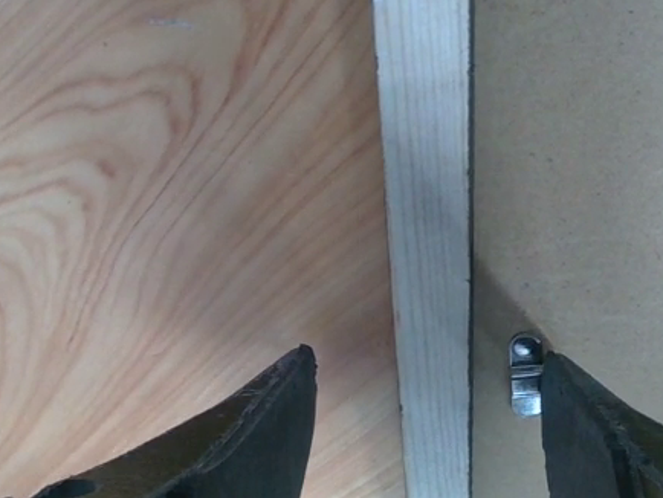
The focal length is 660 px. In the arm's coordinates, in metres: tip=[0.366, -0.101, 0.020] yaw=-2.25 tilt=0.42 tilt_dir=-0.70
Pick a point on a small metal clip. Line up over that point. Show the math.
Small metal clip: at (526, 342)
Where the gripper would land: (426, 365)
Error right in the image ~ 0.023 m
Error up in the image ~ 0.003 m
Image right, in the arm's axes = (cos(yaw), sin(yaw)) = (cos(-2.25), sin(-2.25)) = (-0.628, -0.778)
Image up, in the arm's axes = (-sin(yaw), cos(yaw)) = (0.778, -0.628)
Move = error right * image right + error up * image up = 0.023 * (-0.628, -0.778) + 0.003 * (0.778, -0.628) = (-0.012, -0.020) m
New position = tip + move = (0.366, -0.101) + (-0.012, -0.020) = (0.354, -0.121) m
Length of the move = sqrt((-0.012)**2 + (-0.020)**2) = 0.023 m
Lined up before moving (within 0.02 m)? 0.023 >= 0.02, so no
